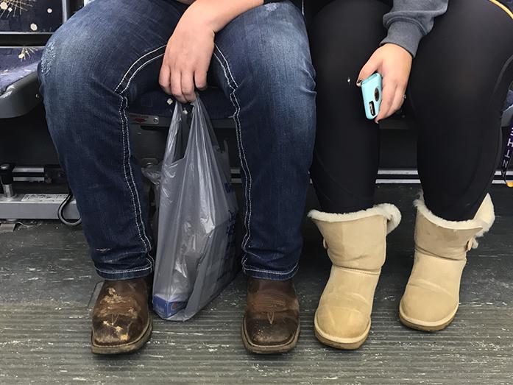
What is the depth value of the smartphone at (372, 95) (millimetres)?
1281

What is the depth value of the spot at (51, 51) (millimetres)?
1299

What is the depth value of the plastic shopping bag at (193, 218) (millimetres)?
1407

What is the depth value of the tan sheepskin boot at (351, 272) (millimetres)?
1408

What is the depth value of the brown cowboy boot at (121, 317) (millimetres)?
1353

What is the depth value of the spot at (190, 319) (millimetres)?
1451

